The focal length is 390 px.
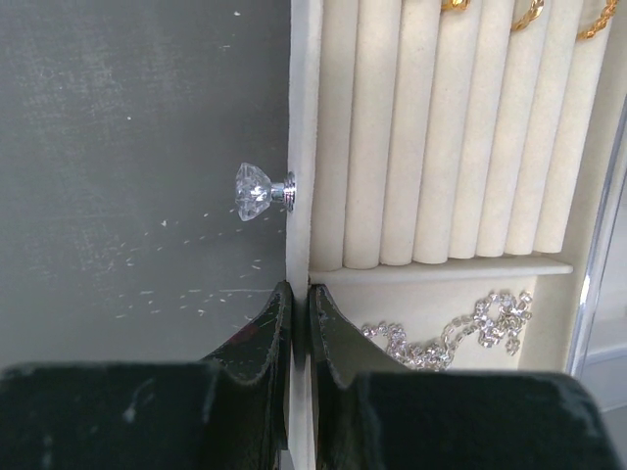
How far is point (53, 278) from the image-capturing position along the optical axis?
0.647 feet

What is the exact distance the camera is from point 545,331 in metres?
0.217

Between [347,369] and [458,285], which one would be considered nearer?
[347,369]

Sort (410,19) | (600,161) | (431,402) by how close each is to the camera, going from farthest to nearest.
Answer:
1. (600,161)
2. (410,19)
3. (431,402)

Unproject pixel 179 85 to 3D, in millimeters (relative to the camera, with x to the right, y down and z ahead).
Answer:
(-66, -75, 188)

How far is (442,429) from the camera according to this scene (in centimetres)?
3.1

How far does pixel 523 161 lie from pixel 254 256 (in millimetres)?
153

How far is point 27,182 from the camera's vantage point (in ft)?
0.595

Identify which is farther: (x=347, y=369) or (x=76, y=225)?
(x=76, y=225)

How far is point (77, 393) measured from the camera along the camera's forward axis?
0.032 meters

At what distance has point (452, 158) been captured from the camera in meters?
0.182

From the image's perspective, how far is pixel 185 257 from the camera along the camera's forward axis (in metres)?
0.214

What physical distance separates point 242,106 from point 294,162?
82mm

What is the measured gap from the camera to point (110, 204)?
0.195 meters

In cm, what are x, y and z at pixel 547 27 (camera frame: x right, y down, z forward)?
(10.6, -9.6, 17.3)

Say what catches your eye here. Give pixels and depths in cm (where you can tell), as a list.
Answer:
- crystal knob [257, 189]: 13.3 cm
- silver sparkly chain [456, 334]
- cream ring rolls [441, 137]

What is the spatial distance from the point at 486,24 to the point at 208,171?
5.88 inches

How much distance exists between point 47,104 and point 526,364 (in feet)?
0.946
